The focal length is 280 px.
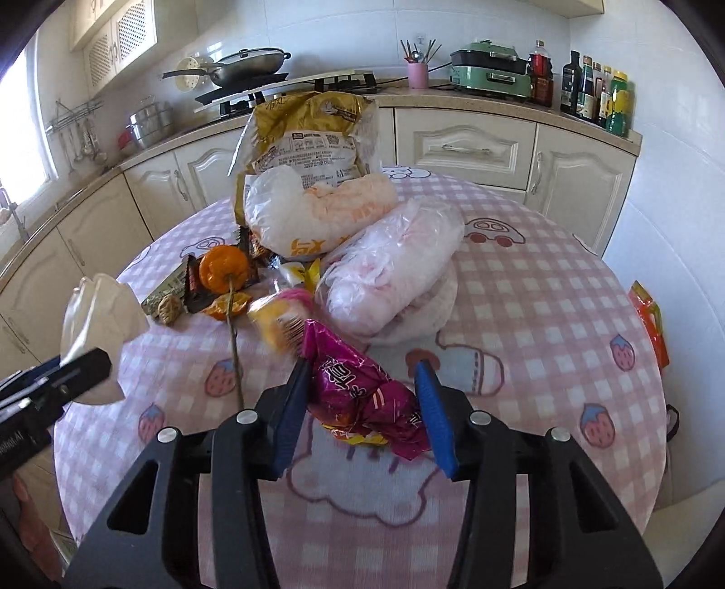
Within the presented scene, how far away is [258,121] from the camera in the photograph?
17.0 centimetres

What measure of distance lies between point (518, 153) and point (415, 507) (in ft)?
2.741

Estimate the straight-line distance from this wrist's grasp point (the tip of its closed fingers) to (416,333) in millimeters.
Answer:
48

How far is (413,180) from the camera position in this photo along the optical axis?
33.3 centimetres

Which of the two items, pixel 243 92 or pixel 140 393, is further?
pixel 243 92

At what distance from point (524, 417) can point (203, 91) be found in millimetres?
1753

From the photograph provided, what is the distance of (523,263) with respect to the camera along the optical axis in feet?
0.683

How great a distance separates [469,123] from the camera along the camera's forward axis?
604 millimetres

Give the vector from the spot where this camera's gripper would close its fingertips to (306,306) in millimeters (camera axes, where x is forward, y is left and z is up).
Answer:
(26, 32, 30)

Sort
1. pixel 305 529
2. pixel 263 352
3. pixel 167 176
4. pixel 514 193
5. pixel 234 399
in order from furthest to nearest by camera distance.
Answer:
1. pixel 167 176
2. pixel 514 193
3. pixel 263 352
4. pixel 234 399
5. pixel 305 529

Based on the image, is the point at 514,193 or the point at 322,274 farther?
the point at 514,193

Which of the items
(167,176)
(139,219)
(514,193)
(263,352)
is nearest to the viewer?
(263,352)

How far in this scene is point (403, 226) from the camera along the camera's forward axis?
170 mm

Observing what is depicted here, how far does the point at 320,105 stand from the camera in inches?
7.57

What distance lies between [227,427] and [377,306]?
0.096 meters

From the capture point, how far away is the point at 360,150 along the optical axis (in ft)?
0.726

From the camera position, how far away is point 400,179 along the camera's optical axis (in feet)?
1.115

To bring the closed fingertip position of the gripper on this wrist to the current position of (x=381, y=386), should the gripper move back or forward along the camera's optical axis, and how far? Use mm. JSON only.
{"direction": "back", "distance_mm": 21}

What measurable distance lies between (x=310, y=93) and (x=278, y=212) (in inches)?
4.46

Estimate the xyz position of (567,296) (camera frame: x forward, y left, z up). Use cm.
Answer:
(17.7, -16.2, -0.1)

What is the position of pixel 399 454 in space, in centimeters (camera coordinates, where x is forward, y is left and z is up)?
(11.0, -1.7, -7.1)

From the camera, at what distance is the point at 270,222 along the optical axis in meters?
0.183

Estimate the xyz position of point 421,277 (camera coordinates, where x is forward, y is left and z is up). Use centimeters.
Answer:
(15.5, -3.4, 1.0)

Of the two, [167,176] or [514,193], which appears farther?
[167,176]

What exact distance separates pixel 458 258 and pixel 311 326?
0.486 ft

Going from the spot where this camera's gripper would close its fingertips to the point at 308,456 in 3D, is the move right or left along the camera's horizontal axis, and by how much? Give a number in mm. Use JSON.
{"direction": "left", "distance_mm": 28}

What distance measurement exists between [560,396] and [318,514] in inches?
5.69
